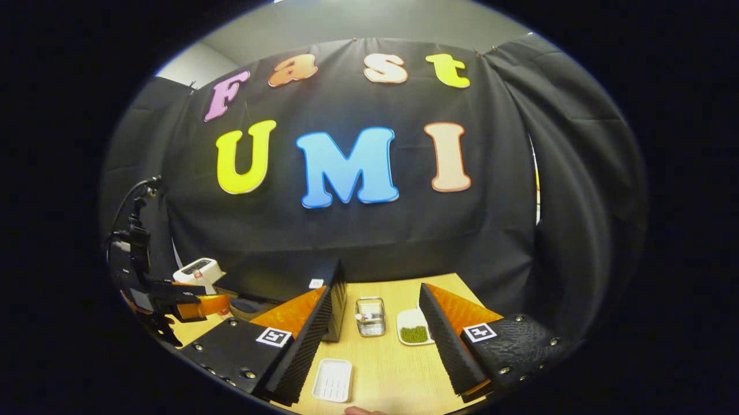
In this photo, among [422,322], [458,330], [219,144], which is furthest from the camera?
[219,144]

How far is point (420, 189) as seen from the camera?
62.3 cm

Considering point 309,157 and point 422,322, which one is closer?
point 422,322

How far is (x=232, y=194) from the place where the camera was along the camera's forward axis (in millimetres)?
592

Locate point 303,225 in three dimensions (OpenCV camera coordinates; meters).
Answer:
(-0.242, 0.058, 0.639)

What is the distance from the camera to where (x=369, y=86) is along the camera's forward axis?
1.842 feet

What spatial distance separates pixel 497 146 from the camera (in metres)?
0.572

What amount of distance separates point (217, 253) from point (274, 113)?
0.705m

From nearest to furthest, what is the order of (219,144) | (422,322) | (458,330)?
(458,330)
(422,322)
(219,144)

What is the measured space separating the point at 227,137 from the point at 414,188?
800 millimetres

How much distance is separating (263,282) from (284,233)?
0.287 metres

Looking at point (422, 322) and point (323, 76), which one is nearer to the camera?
point (422, 322)

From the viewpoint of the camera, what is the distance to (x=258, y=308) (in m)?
0.311

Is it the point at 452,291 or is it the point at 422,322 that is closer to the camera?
the point at 422,322

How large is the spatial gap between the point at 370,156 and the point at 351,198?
176 millimetres

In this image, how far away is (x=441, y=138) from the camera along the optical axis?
0.593 meters

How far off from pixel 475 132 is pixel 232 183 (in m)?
0.993

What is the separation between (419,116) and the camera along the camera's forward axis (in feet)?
1.911

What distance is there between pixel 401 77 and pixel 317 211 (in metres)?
0.703

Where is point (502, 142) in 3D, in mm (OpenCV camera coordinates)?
(539, -322, 559)

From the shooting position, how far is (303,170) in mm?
606

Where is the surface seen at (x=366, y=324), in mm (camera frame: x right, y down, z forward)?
(-10, 345, 413)

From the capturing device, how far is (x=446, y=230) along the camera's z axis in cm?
64.3
